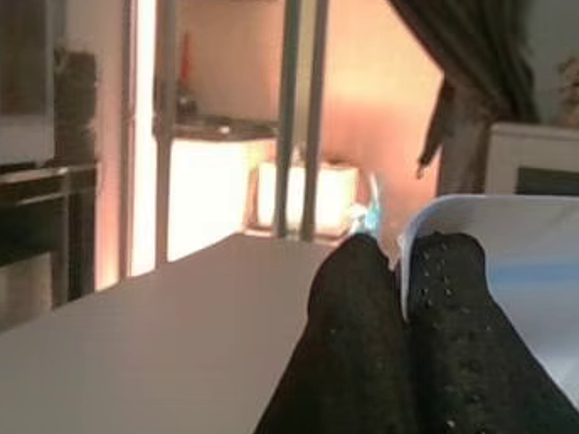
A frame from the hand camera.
Can you tell how far the point at (271, 423) is from the camera? Answer in a sentence.
Answer: The camera is 67 mm from the point at (271, 423).
checking depth order, the point at (556, 308) or the point at (244, 256) nearer the camera? Answer in a sentence.
Answer: The point at (556, 308) is nearer the lens.
Give the depth of the point at (578, 288) relative to the camera. Tell me briefly.
Answer: Depth: 111 mm.
